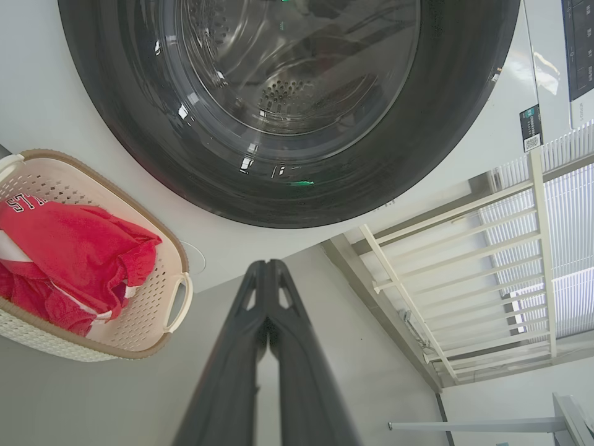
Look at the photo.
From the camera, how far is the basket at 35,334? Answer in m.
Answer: 0.321 m.
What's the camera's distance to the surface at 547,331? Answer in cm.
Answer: 227.4 cm.
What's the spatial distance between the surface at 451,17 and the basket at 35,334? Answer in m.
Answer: 0.568 m.
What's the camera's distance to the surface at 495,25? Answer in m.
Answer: 0.301 m.
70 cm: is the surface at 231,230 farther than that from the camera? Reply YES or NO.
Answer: NO.
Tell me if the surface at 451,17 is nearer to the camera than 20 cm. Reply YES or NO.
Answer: NO.
